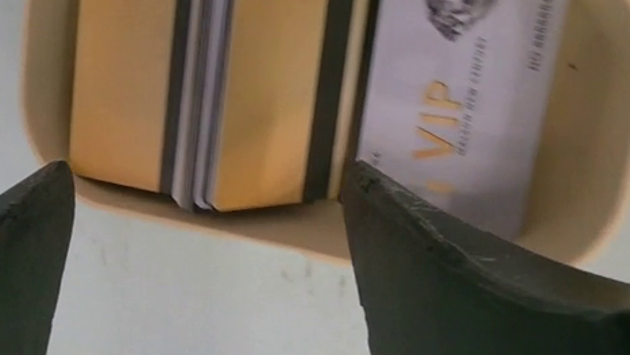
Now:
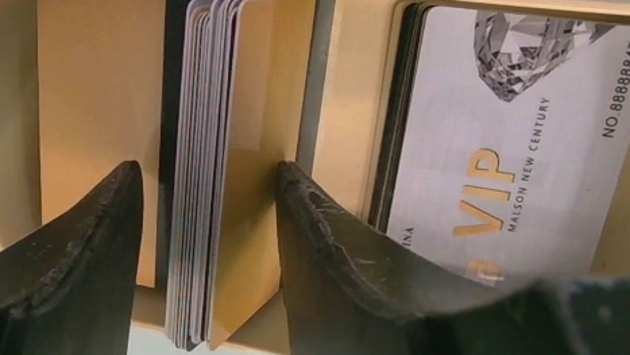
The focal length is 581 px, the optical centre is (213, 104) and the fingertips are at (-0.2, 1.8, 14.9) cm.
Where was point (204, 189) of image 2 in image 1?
[208, 90]
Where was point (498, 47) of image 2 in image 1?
out of view
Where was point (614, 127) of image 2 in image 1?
[539, 61]
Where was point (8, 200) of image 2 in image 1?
[49, 126]
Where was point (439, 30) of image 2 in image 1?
out of view
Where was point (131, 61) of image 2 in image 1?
out of view
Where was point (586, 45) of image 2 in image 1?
out of view
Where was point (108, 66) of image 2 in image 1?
[135, 3]
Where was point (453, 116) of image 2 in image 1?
[409, 54]
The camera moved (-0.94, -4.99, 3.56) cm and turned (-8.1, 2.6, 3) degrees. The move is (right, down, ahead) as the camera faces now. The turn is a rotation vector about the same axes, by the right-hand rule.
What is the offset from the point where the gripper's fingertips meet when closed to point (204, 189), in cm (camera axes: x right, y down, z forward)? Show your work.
Match in image 1: (208, 90)
Lens distortion: small
Without the rotation = (208, 90) rotated by (8.1, -2.6, -3) degrees = (178, 8)
Parallax in y = 8 − 189 = -181 px
Pixels from centre = 8 − 104 = -96 px
Depth = (focal length × move down − pixels from centre × move ahead) / parallax = (581 × (-4.99) − (-96) × 3.56) / (-181) = (-2899.19 − (-341.76)) / (-181) = -2557.43 / (-181) = 14.1 cm
Right of the camera = (x − centre x) × depth / focal length = (204 − 213) × 14.1 / 581 = -0.2 cm
Down from the camera = (y − centre y) × depth / focal length = (189 − 104) × 14.1 / 581 = 2.1 cm
From the fingertips = (right, down, depth) − fingertips = (-0.2, 2.1, 14.1) − (-0.2, 1.8, 14.9) = (0.0, 0.3, -0.8) cm
Between the fingers? yes
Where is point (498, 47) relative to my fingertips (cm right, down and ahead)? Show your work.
Match in image 1: out of view, so can't triangulate
Depth ≈ 14.6 cm
Right of the camera = (x − centre x) × depth / focal length = (498 − 213) × 14.6 / 581 = 7.2 cm
Down from the camera = (y − centre y) × depth / focal length = (47 − 104) × 14.6 / 581 = -1.4 cm
From the fingertips = (right, down, depth) − fingertips = (7.2, -1.4, 14.6) − (-0.2, 1.8, 14.9) = (7.4, -3.2, -0.3) cm
Between the fingers? no
